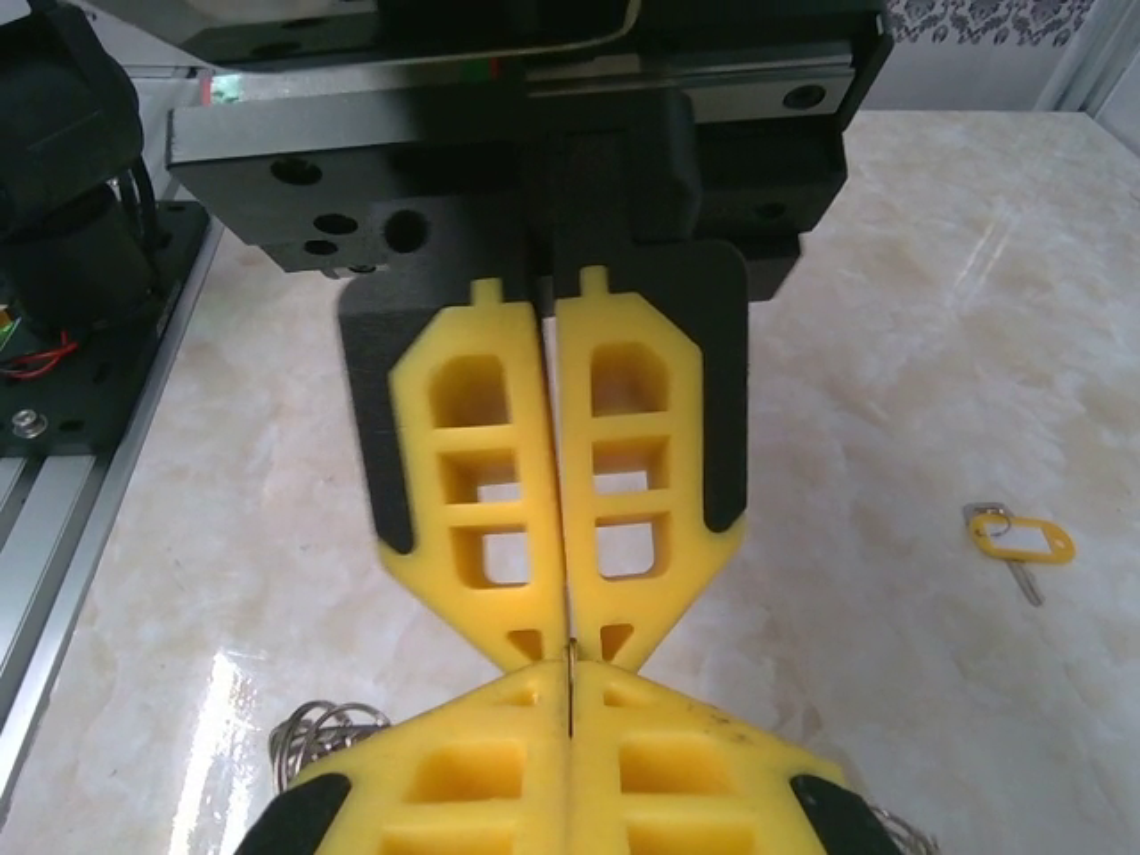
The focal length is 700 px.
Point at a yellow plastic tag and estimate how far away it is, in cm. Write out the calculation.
Position in the image: (1010, 538)
Edge pixels: (970, 532), (1075, 545)
Apparent size = sqrt((1075 - 970)**2 + (545 - 532)**2) = 106 px
Physical size ~ 4.9 cm
Distance from the camera = focal length * physical size / apparent size = 700 * 4.9 / 106 = 32.4 cm
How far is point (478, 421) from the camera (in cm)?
10.5
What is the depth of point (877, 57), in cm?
9.7
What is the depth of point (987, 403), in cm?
37.7
